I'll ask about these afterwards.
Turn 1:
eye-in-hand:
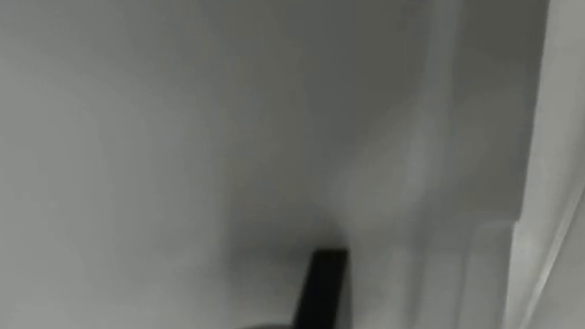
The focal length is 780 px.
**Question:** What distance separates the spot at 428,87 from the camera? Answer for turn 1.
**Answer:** 5.8 inches.

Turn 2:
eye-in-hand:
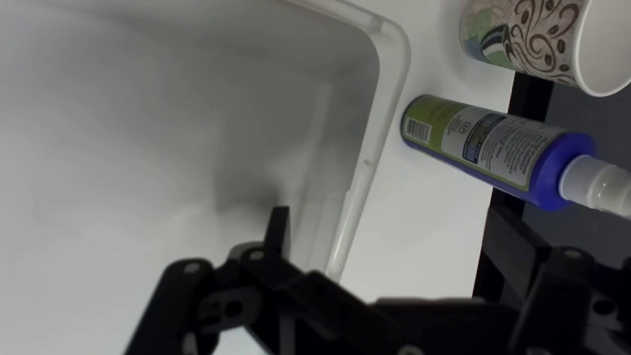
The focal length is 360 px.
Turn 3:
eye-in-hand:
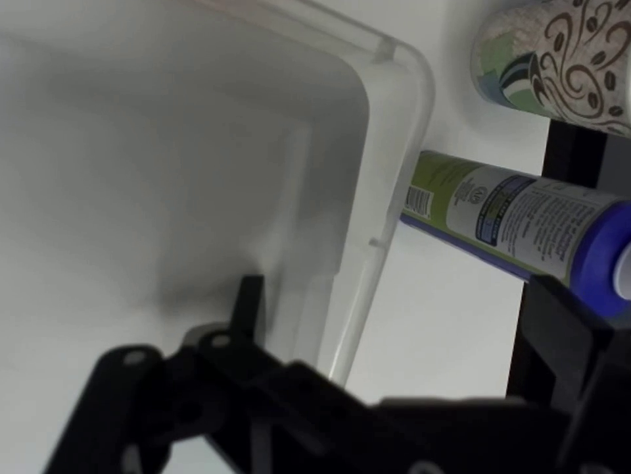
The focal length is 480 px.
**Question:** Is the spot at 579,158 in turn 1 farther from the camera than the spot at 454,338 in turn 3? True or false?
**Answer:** False.

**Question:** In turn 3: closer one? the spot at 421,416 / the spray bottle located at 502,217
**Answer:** The spot at 421,416.

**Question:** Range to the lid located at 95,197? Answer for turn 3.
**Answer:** 5.3 inches.

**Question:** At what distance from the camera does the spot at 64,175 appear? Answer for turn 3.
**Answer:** 5.2 inches.

